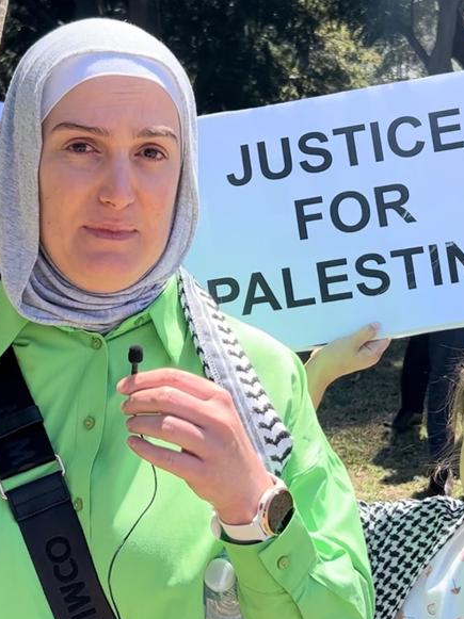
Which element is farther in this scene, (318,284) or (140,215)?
(318,284)

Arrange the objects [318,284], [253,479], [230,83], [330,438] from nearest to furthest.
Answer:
[253,479] < [318,284] < [330,438] < [230,83]

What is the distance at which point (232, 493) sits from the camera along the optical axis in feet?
3.93

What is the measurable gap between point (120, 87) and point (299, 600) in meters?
0.70

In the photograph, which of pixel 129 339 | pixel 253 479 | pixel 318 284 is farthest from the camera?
pixel 318 284

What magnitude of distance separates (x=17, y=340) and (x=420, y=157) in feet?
4.95

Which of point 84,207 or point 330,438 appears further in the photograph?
point 330,438

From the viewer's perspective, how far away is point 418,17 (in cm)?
1981

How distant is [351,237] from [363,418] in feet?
15.3

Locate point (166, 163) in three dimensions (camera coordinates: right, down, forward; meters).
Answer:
(-0.09, -0.20, 1.45)

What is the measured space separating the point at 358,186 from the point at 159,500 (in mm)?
1486

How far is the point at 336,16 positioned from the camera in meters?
18.2

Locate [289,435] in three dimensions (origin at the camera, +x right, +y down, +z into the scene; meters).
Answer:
(0.08, 0.17, 1.41)

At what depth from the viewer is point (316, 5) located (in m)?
18.1

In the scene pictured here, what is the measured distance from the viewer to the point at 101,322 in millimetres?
1427

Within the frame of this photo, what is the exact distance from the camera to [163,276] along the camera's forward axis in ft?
4.84

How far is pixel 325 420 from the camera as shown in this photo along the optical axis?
730 centimetres

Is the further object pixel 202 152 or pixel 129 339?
pixel 202 152

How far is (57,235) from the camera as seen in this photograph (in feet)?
4.67

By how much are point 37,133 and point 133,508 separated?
0.51m

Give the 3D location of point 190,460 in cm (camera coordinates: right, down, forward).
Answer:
(-5, 17, 117)

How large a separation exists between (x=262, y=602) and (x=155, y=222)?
53cm

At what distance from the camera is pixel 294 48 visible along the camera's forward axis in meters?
18.2
